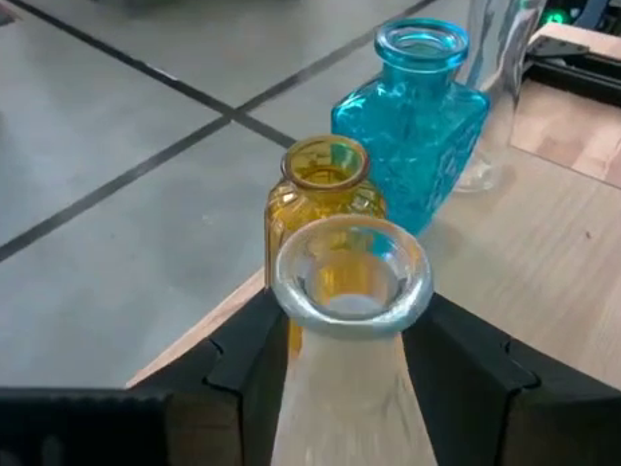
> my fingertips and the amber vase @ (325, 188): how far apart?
My estimate: 6.8 centimeters.
